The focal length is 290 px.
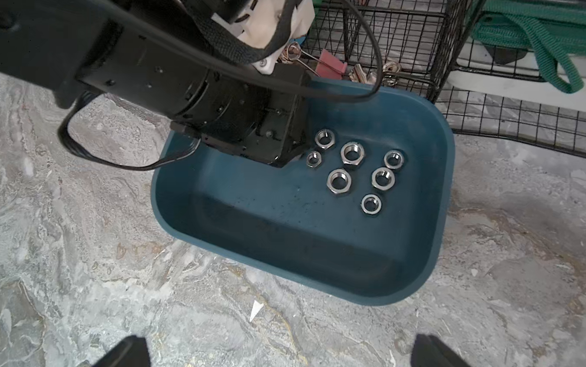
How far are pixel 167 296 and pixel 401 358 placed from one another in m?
0.229

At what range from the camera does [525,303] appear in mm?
246

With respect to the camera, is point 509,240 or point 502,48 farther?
point 509,240

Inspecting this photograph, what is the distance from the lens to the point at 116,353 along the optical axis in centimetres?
8.0

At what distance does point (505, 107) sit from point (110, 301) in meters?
0.449

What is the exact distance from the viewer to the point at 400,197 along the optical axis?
0.933 feet

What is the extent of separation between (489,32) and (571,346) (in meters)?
0.232

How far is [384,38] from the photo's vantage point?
0.344m

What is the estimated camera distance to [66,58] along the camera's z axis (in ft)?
0.355

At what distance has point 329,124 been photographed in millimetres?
315

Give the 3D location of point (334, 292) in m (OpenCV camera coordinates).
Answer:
(0.029, 0.073, 0.212)

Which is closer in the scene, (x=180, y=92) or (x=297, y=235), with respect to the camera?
(x=180, y=92)

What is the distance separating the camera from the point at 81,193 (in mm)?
357

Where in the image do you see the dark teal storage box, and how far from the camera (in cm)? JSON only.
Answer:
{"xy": [288, 239], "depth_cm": 29.2}

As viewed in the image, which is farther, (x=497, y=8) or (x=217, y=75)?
(x=497, y=8)

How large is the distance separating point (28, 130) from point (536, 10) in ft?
1.898

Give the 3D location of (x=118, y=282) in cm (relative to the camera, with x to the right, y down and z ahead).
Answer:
(-19.3, 10.1, 31.3)

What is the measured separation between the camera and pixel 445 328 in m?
0.250
